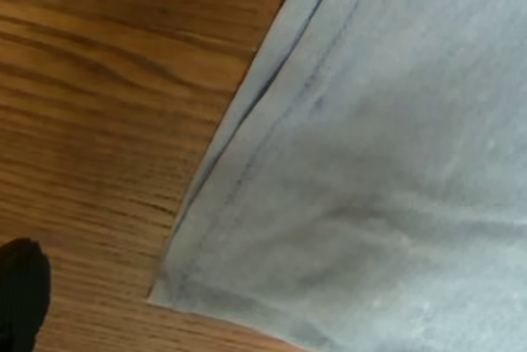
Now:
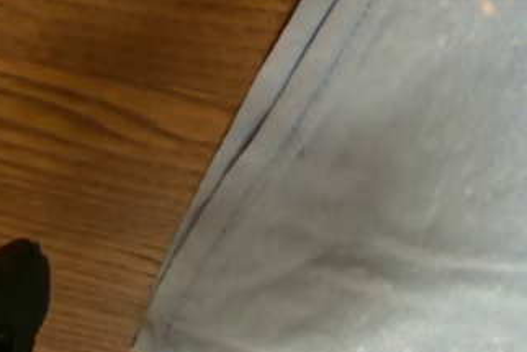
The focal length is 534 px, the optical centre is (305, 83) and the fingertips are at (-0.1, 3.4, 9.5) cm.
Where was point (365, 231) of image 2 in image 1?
[384, 183]
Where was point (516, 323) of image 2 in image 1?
out of view
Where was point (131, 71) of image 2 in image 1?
[144, 16]
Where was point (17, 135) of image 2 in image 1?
[27, 82]
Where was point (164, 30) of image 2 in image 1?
out of view
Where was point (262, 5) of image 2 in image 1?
out of view
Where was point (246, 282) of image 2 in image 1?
[262, 234]
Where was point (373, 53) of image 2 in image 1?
out of view
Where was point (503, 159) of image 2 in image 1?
out of view
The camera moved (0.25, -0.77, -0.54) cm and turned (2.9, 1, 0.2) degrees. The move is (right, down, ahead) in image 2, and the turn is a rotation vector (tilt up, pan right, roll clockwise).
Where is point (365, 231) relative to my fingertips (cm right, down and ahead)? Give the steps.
Match in image 1: (384, 183)
Lens distortion: small
Corrected for the turn = (384, 183) rotated by (-2.9, -1, -0.2) degrees = (376, 211)
Disparity in y = 211 - 231 = -20 px
Pixels from centre = 211 - 83 = 128 px
Depth = (focal length * move down - pixels from centre * move ahead) / disparity = (534 * (-0.77) - 128 * (-0.54)) / (-20) = (-411.18 - (-69.12)) / (-20) = -342.06 / (-20) = 17.1 cm
Right of the camera = (x - centre x) * depth / focal length = (365 - 305) * 17.1 / 534 = 1.9 cm
Down from the camera = (y - centre y) * depth / focal length = (231 - 83) * 17.1 / 534 = 4.7 cm
Offset = (right, down, depth) - fingertips = (1.9, 4.7, 17.1) - (-0.1, 3.4, 9.5) = (2.0, 1.3, 7.6) cm
Between the fingers? no
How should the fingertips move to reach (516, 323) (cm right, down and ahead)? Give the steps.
Match in image 1: out of view, so can't triangulate
Depth by eye ≈ 17.6 cm
Right of the camera = (x - centre x) * depth / focal length = (516 - 305) * 17.6 / 534 = 7.0 cm
Down from the camera = (y - centre y) * depth / focal length = (323 - 83) * 17.6 / 534 = 7.9 cm
Offset = (right, down, depth) - fingertips = (7.0, 7.9, 17.6) - (-0.1, 3.4, 9.5) = (7.1, 4.5, 8.1) cm
Between the fingers? no
